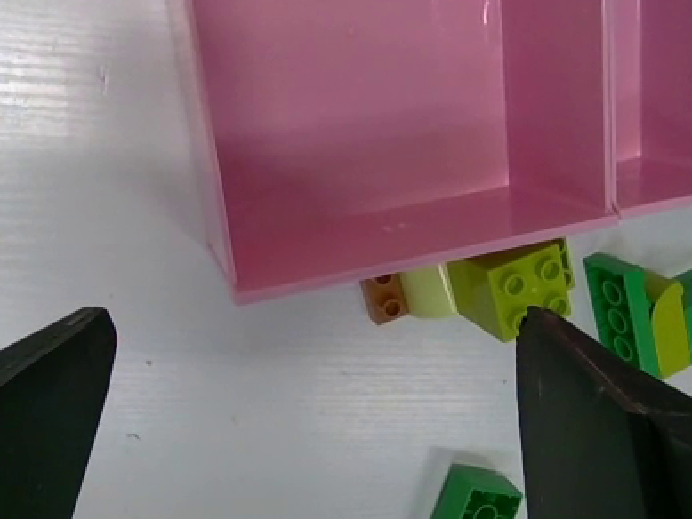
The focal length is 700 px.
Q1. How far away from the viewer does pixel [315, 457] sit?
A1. 33.7 centimetres

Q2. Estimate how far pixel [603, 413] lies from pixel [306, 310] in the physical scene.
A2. 23.0 centimetres

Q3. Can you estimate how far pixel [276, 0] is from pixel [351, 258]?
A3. 11.2 centimetres

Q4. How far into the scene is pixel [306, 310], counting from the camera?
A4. 31.8 centimetres

